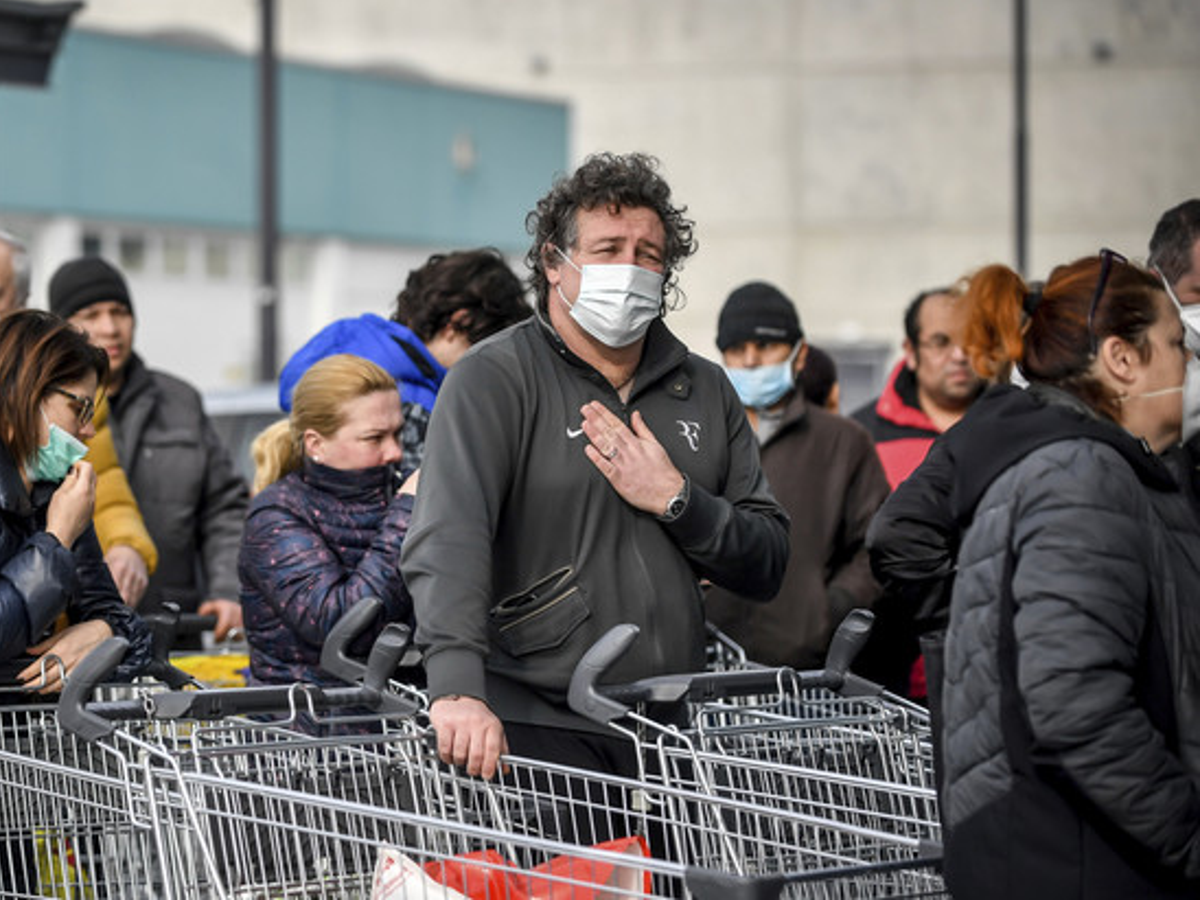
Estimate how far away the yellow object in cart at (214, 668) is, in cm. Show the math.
Edges: (170, 662), (248, 662)
Physical span ≈ 21.1 cm
Span in the image = 248 - 170 = 78 px
Focal length ≈ 4500 px
Distance = focal length * physical span / span in the image = 4500 * 21.1 / 78 = 1217.3 cm
